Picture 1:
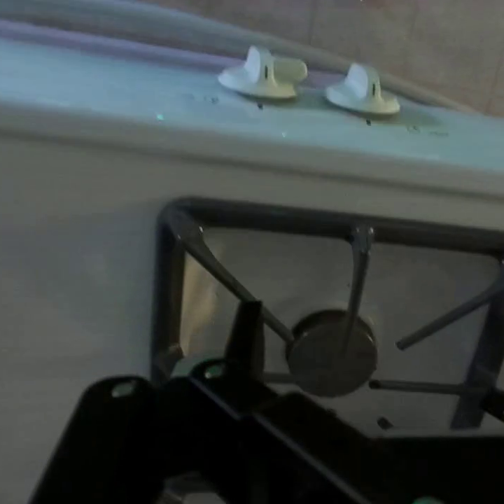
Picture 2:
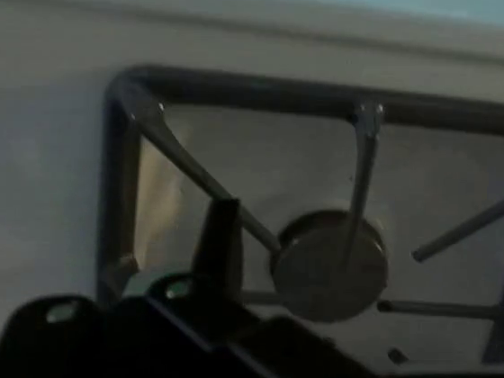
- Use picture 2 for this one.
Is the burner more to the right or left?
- right
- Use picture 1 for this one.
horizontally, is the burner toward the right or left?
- right
